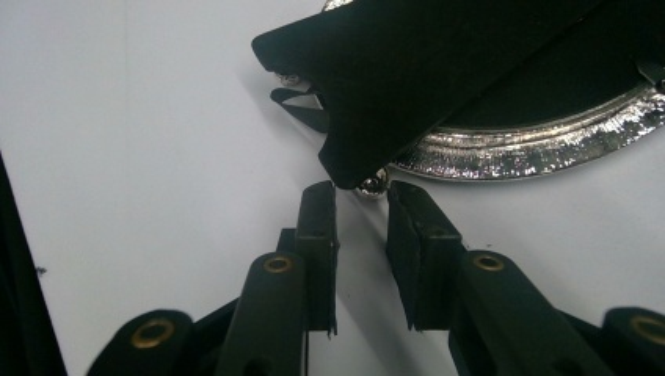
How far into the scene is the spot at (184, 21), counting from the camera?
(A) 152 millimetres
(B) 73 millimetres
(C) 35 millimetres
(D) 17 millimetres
A
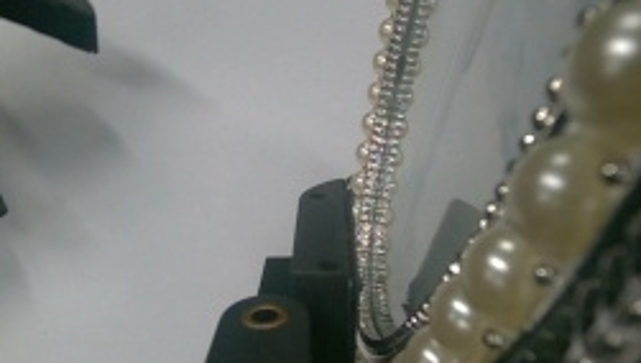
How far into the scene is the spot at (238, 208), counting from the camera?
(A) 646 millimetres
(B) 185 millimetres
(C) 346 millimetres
B
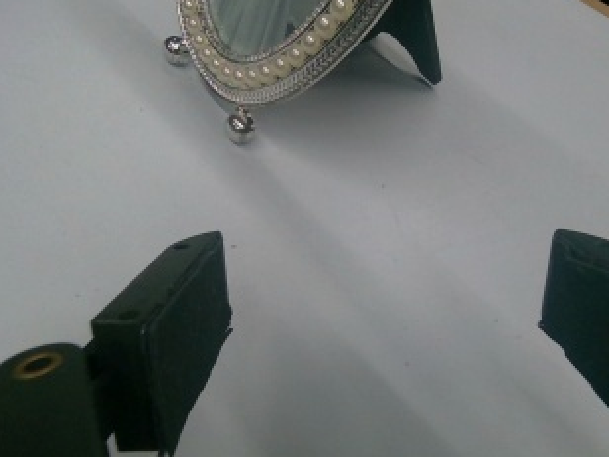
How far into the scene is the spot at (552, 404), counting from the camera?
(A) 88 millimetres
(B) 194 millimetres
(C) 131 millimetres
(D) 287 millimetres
C
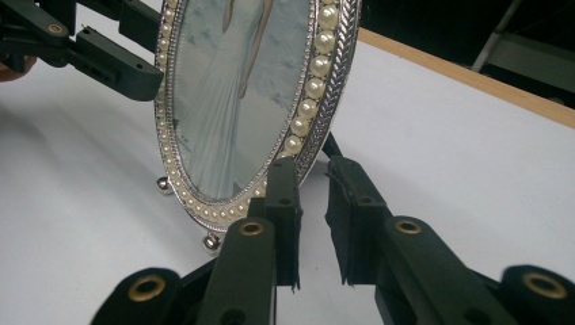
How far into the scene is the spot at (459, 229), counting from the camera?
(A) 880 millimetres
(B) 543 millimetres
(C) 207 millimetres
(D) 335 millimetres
C
